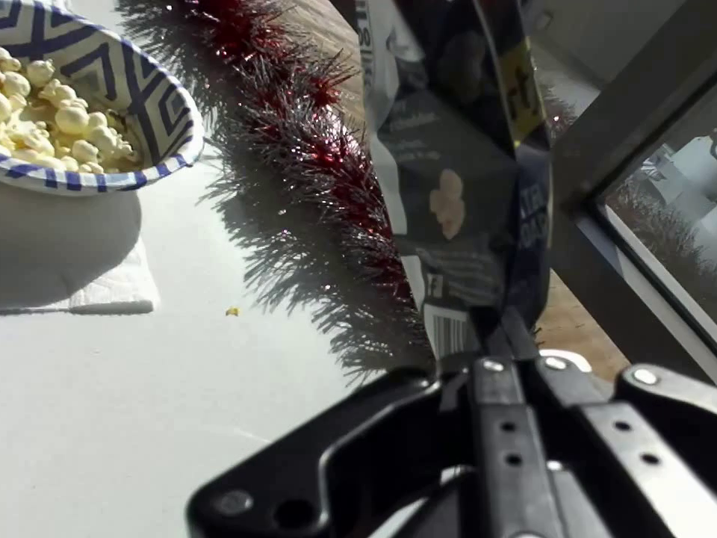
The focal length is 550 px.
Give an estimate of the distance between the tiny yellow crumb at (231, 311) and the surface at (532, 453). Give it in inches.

approx. 9.0 inches

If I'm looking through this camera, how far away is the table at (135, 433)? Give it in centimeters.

approx. 22.8 centimeters

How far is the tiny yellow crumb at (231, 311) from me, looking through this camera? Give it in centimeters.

approx. 29.5 centimeters

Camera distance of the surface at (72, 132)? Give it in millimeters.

approx. 306 millimeters

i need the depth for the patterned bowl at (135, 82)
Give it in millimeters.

approx. 335 millimeters

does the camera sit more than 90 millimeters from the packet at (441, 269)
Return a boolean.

true

